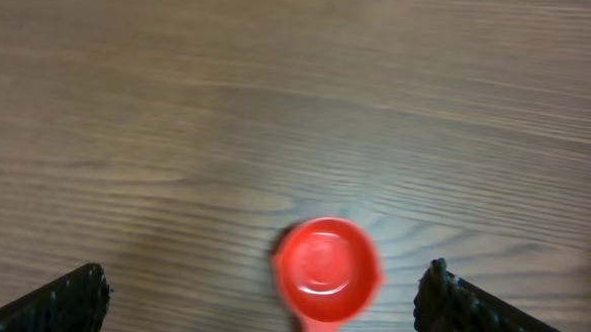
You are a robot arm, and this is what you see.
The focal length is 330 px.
How far forward of the tool tip is the scoop @ (326, 269), along the tool axis in inches? 3.9 inches
How far do I need to slide sideways to line up with the scoop @ (326, 269) in inches? Right: 1.6 inches
